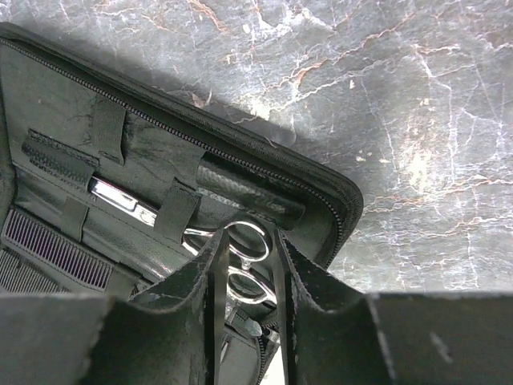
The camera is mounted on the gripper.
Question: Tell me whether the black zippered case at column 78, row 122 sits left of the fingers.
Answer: Yes

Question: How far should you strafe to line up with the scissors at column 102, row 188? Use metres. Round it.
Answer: 0.09 metres to the left

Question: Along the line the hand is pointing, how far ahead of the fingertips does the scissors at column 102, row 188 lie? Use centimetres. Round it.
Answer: 4 centimetres

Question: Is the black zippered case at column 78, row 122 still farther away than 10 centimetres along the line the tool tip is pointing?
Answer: No

